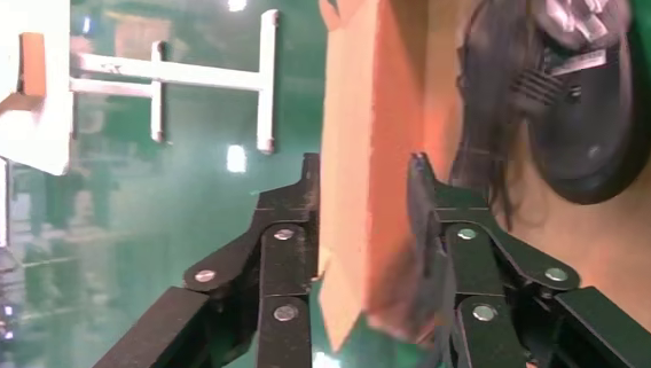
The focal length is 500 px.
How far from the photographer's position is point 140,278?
105.54 inches

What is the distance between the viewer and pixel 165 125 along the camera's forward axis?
2.37m

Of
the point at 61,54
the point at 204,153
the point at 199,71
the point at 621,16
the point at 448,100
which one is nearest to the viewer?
the point at 621,16

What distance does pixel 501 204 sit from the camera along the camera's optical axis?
0.32 meters

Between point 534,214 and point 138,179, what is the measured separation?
8.412 ft

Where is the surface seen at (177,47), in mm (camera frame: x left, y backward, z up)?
(686, -2296, 632)

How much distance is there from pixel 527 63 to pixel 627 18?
2.12 inches

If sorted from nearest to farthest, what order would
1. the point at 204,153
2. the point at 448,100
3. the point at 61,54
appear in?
1. the point at 448,100
2. the point at 61,54
3. the point at 204,153

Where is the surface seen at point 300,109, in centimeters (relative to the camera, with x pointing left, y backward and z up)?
(8.3, -168.6, 25.3)

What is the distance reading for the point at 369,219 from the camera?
35.7 centimetres

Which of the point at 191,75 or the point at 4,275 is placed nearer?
the point at 191,75

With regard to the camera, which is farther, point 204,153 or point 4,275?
point 4,275

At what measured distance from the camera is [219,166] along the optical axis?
2.05 meters

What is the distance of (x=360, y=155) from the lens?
14.55 inches

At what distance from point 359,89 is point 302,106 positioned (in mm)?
1323

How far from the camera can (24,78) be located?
1249 millimetres

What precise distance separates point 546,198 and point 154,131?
2.38 metres

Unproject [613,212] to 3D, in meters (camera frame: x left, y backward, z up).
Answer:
(-0.158, -0.270, -0.016)

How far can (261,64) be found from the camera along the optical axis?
1.77m

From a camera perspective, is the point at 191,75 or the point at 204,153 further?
the point at 204,153

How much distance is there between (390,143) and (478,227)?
238mm

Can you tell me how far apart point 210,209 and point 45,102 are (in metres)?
0.94

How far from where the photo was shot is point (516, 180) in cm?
31.2
